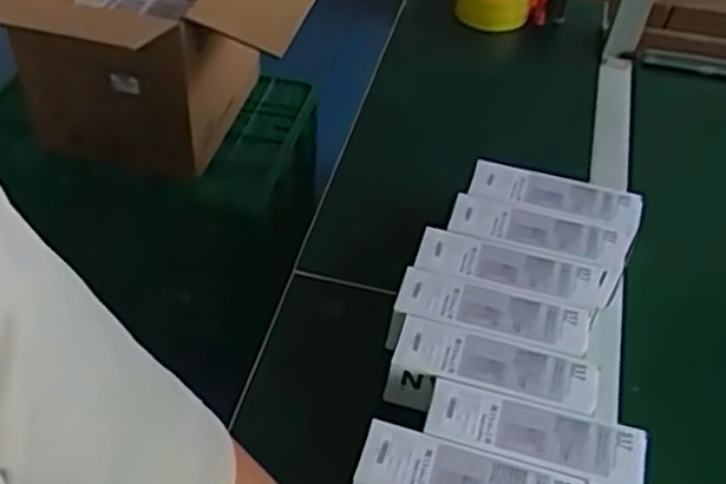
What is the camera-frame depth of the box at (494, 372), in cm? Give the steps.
Opposite edges: (395, 344), (596, 386)
Actual span across the view: about 18.3 cm
Apparent span = sqrt((596 - 395)^2 + (386 - 344)^2) = 205 px
Focal length: about 820 px
Depth = focal length * actual span / apparent span = 820 * 18.3 / 205 = 73.2 cm
